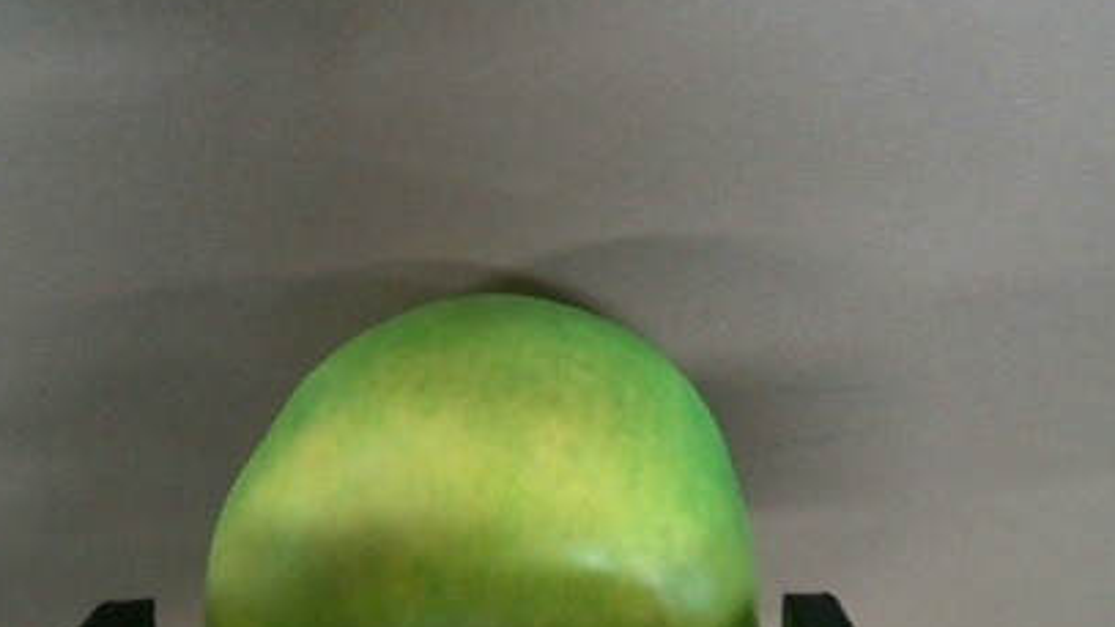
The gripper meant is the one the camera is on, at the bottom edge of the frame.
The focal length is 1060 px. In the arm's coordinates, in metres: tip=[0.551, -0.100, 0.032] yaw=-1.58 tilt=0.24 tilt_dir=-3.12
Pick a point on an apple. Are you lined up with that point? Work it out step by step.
Apple: pixel (483, 609)
Going straight down, the gripper lands at: (470, 617)
Error right in the image ≈ 0.004 m
Error up in the image ≈ 0.028 m
Image right, in the arm's axes = (cos(yaw), sin(yaw)) = (cos(-1.58), sin(-1.58)) = (-0.009, -1.000)
Image up, in the arm's axes = (-sin(yaw), cos(yaw)) = (1.000, -0.009)
Move = error right × image right + error up × image up = 0.004 × (-0.009, -1.000) + 0.028 × (1.000, -0.009) = (0.028, -0.004) m
New position = tip + move = (0.551, -0.100) + (0.028, -0.004) = (0.579, -0.104) m
Length of the move = √(0.028² + (-0.004)²) = 0.028 m
Lined up (within 0.02 m)? 0.028 ≥ 0.02, so no
